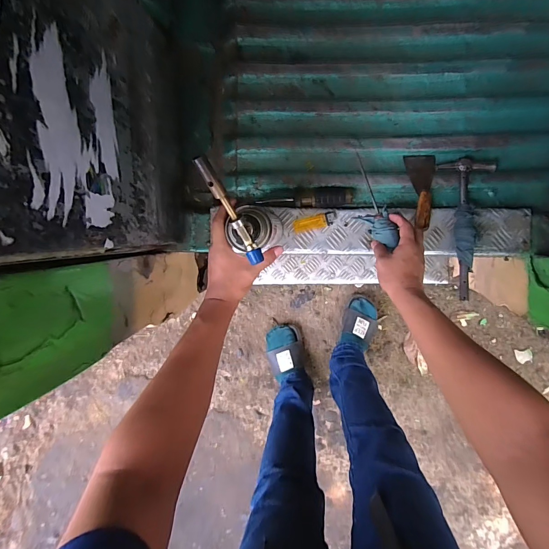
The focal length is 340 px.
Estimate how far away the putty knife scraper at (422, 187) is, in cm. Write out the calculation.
Opposite edges: (419, 155), (419, 229)
Physical span ≈ 13.7 cm
Apparent span = 229 − 155 = 74 px
Depth = focal length × physical span ÷ apparent span = 340 × 13.7 ÷ 74 = 62.9 cm
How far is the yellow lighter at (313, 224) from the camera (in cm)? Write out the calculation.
Opposite edges: (292, 228), (335, 217)
Physical span ≈ 8.2 cm
Apparent span = √((335 − 292)² + (228 − 217)²) = 44 px
Depth = focal length × physical span ÷ apparent span = 340 × 8.2 ÷ 44 = 63.4 cm
